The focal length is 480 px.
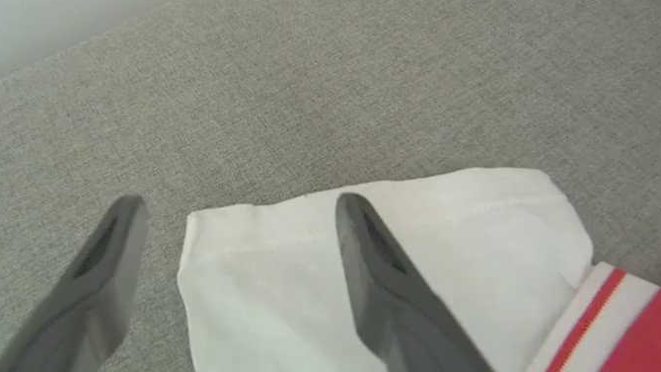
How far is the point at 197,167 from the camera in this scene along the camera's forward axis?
0.192 meters

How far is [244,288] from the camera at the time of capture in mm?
170

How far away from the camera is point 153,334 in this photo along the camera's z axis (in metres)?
0.162

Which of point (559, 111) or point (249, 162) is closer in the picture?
point (249, 162)

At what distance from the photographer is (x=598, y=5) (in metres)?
0.258

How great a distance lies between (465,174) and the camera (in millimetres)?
200

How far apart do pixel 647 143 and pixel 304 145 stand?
146mm

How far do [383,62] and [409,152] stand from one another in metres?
0.049

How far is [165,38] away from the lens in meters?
0.224

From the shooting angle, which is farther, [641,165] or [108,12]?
[108,12]

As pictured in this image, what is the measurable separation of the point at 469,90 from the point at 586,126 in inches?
2.00

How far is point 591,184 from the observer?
0.207 m

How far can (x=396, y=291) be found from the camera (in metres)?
0.082

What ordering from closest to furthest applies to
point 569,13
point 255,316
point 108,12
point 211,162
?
point 255,316, point 211,162, point 569,13, point 108,12

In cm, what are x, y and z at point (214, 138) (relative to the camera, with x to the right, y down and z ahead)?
(-4.9, -2.0, 19.9)

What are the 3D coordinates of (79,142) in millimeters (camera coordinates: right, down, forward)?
(-107, -18, 193)

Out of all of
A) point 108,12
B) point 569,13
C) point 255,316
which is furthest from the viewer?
point 108,12

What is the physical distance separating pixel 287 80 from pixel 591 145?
0.431 feet

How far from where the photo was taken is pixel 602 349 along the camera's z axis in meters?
0.173

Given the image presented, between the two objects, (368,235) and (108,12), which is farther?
(108,12)

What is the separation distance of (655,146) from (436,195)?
10.2 centimetres

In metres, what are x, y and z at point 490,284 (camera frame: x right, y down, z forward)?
(0.056, 0.035, 0.181)
